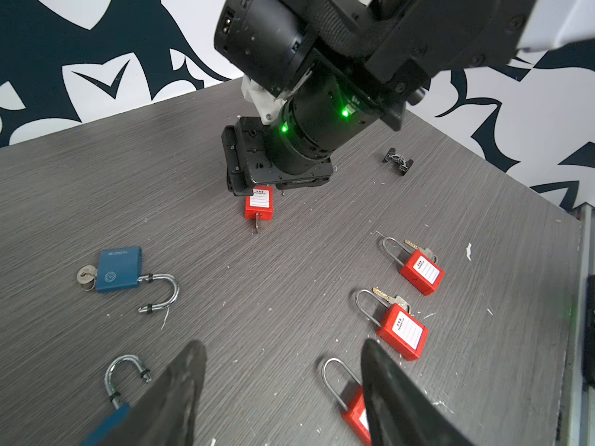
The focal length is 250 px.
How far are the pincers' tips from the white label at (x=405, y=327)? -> 25.8cm.
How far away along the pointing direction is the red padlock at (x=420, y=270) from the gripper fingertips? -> 20.8cm.
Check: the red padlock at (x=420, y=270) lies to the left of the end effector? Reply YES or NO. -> NO.
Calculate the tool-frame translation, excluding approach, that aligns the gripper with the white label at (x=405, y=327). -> 15.0cm to the right / 15.5cm down.
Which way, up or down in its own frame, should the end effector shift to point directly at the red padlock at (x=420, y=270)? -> Down.
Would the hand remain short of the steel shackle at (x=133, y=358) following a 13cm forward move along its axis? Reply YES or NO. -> NO.
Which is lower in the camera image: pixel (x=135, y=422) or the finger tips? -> Pixel (x=135, y=422).
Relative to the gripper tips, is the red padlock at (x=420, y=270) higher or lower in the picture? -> Higher.
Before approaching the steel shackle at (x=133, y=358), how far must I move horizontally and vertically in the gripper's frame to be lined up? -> 14.0cm to the left / 13.7cm down.
